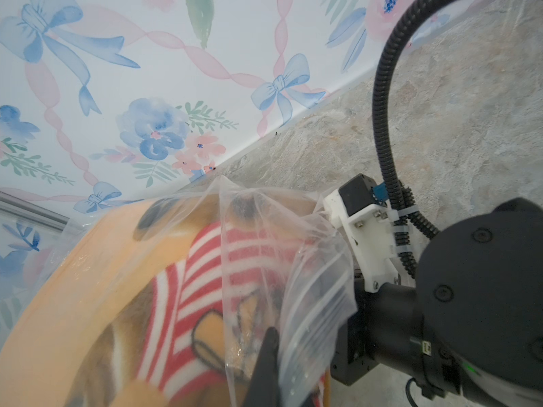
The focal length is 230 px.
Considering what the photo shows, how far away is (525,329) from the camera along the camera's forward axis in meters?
0.073

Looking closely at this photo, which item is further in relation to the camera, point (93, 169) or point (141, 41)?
point (93, 169)

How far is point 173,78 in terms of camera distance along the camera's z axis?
46.6 cm

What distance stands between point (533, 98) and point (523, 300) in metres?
0.434

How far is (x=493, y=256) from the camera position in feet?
0.286

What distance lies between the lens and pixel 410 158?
1.234 feet

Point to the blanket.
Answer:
(63, 299)

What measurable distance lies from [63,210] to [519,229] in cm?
87.5

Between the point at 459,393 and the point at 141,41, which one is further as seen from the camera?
the point at 141,41

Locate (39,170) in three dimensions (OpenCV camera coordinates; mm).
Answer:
(-538, -71, 548)

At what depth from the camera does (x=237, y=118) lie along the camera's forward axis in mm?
555

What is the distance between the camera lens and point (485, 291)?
83mm

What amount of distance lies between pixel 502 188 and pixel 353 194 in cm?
26.4

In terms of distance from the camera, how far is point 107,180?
1.988 feet

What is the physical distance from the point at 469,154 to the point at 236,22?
442 millimetres

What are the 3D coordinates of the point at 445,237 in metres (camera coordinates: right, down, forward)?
(0.079, 0.014, 0.100)

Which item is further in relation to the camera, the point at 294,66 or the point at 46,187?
the point at 46,187

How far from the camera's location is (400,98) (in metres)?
0.438
